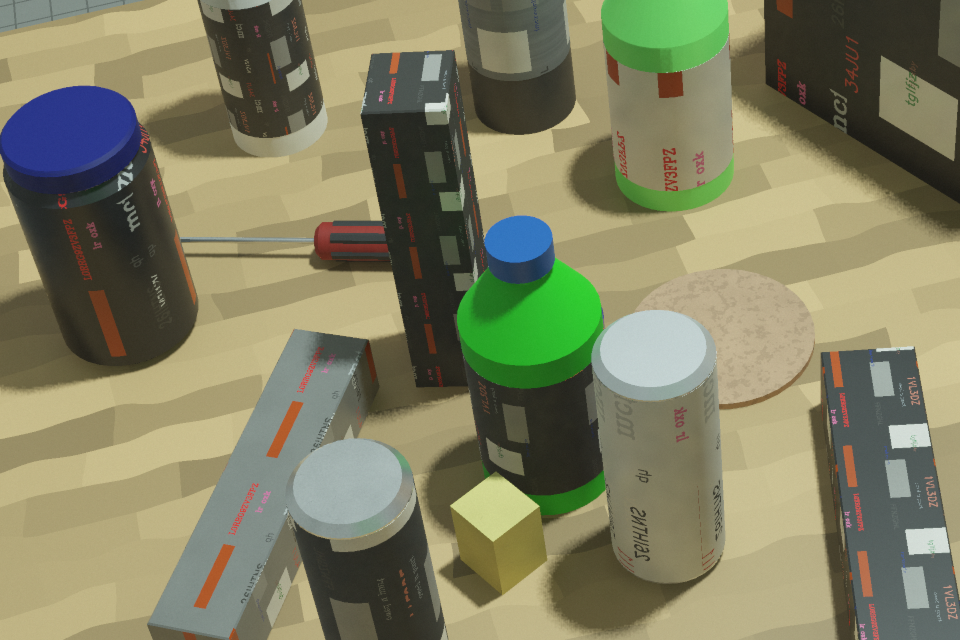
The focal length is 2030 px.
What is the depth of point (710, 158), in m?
1.10
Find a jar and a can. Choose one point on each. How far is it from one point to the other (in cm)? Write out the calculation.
Jar: pixel (99, 224), depth: about 100.4 cm
Can: pixel (661, 444), depth: about 86.5 cm
Offset across the image: about 28.3 cm
Depth offset = 100.4 - 86.5 = 13.9 cm
Distance = sqrt(offset across the image^2 + depth offset^2) = sqrt(28.3^2 + 13.9^2) = 31.5 cm
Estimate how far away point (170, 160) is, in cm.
119.7
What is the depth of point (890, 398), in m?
0.95
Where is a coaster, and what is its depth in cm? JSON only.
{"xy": [744, 329], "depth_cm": 104.2}
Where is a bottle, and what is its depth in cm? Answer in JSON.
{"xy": [534, 368], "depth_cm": 90.3}
